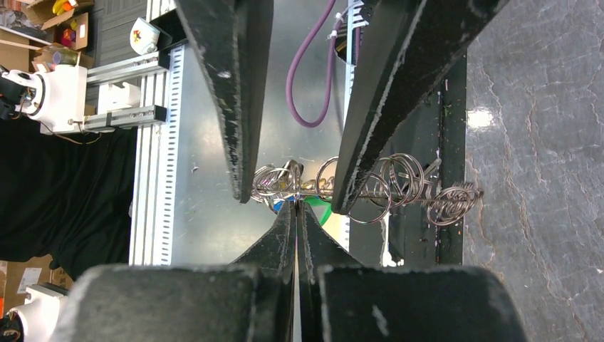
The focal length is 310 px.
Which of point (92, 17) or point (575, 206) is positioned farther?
point (92, 17)

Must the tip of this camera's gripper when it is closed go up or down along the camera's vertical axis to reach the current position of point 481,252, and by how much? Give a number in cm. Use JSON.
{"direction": "down", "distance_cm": 7.8}

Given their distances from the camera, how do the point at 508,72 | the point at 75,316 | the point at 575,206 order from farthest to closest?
1. the point at 508,72
2. the point at 575,206
3. the point at 75,316

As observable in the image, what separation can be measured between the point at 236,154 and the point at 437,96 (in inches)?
14.56

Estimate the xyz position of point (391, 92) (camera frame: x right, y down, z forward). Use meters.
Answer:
(0.021, -0.019, 0.071)

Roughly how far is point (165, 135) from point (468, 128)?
0.535 m

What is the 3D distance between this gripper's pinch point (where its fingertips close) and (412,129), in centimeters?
30.1

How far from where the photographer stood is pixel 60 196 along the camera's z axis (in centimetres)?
77.3

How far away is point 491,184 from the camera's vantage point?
359 mm

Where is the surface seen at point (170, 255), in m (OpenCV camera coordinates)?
(-0.251, 0.161, 0.589)

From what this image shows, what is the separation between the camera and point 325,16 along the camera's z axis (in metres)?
0.458

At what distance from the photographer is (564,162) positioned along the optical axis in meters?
0.329

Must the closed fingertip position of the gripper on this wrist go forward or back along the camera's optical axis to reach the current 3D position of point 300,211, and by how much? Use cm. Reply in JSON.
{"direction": "back", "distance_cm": 2.1}

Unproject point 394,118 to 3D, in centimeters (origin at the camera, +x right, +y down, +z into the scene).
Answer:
(2.4, -1.3, 7.7)

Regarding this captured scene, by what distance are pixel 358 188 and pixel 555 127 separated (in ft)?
1.176

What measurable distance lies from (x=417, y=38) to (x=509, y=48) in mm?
390

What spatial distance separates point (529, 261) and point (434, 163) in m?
0.148

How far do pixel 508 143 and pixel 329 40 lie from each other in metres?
0.280

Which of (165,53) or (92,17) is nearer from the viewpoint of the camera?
(165,53)

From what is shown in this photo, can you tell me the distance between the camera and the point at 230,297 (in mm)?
32

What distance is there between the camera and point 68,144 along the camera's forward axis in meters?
0.792

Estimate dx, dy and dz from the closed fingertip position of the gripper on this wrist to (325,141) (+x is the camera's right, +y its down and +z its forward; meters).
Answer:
(0.038, -0.062, 0.307)

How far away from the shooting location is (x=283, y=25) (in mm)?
503

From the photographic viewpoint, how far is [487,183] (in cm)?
36.1

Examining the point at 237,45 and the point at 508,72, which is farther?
the point at 508,72

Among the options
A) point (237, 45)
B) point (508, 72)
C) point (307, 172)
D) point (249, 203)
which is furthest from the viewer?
point (249, 203)

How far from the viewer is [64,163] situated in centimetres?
78.0
